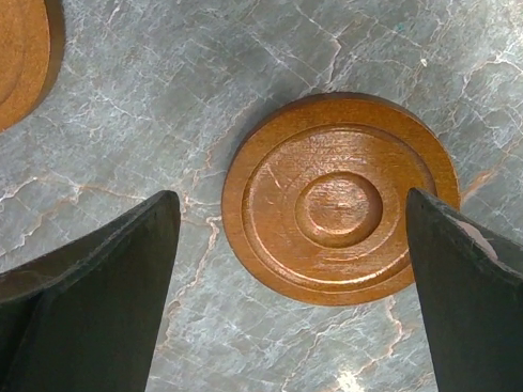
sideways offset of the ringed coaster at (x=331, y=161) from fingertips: Right 18 mm
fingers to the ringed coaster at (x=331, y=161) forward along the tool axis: 42 mm
